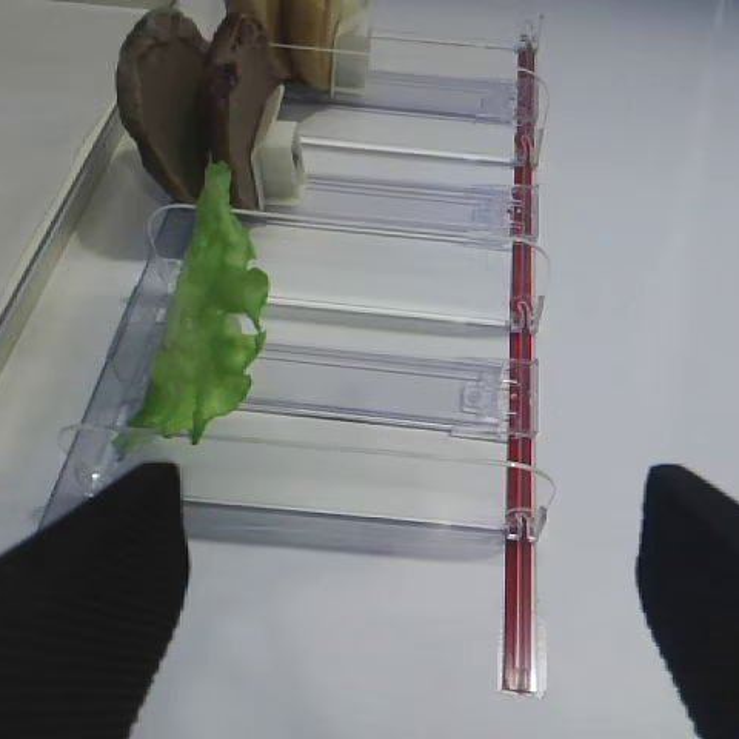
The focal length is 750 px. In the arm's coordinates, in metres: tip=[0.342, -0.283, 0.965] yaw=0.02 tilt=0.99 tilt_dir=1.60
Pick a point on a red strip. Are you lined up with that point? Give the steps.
Red strip: at (521, 387)
Where the gripper would land if lowered straight down: (419, 700)
Error right in the image ≈ 0.046 m
Error up in the image ≈ 0.130 m
Image right, in the arm's axes = (cos(yaw), sin(yaw)) = (cos(0.02), sin(0.02)) = (1.000, 0.020)
Image up, in the arm's axes = (-sin(yaw), cos(yaw)) = (-0.020, 1.000)
Move = error right × image right + error up × image up = 0.046 × (1.000, 0.020) + 0.130 × (-0.020, 1.000) = (0.043, 0.131) m
Target = tip + move = (0.342, -0.283) + (0.043, 0.131) = (0.385, -0.152) m
Length of the move = √(0.043² + 0.131²) = 0.138 m
Lined up (within 0.02 m)? 0.138 ≥ 0.02, so no
